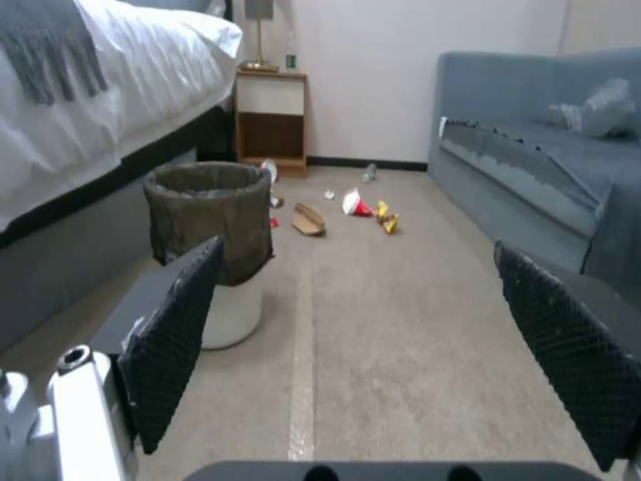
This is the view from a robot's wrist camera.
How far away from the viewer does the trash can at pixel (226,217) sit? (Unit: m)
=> 0.580m.
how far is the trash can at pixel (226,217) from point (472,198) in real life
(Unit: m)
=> 1.176m.
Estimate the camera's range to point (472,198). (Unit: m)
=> 1.407m.
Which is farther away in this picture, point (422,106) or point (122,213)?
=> Point (422,106).
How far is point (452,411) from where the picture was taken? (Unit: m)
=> 0.567m.
